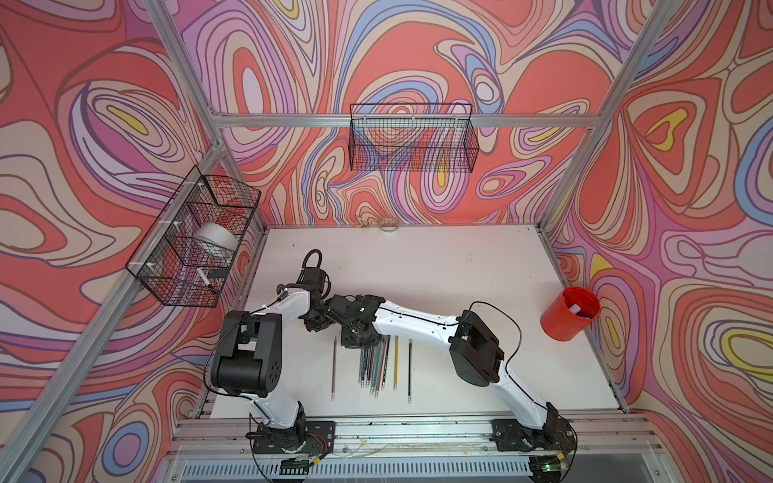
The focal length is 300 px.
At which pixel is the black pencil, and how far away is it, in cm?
(410, 347), 89.6 cm
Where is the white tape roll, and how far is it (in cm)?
(215, 233), 75.9 cm
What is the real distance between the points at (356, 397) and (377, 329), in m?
0.316
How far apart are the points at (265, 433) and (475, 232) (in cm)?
98.5
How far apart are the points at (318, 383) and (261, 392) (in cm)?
39.1
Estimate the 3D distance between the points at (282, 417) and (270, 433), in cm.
8.8
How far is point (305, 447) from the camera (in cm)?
73.3
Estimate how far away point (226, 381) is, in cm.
46.8
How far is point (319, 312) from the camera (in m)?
0.801
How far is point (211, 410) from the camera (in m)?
0.798
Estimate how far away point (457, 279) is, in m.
1.071
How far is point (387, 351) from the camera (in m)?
0.889
